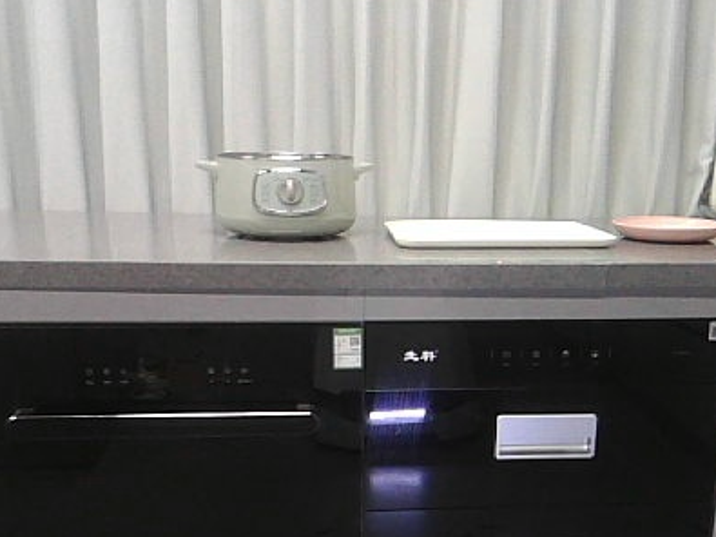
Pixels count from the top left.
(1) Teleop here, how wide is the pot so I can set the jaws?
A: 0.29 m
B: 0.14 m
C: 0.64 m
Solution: B
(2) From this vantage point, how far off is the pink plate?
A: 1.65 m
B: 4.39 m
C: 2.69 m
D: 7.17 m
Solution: A
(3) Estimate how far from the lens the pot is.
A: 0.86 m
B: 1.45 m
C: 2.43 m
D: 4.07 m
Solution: B
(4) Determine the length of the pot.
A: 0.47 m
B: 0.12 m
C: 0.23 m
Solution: C
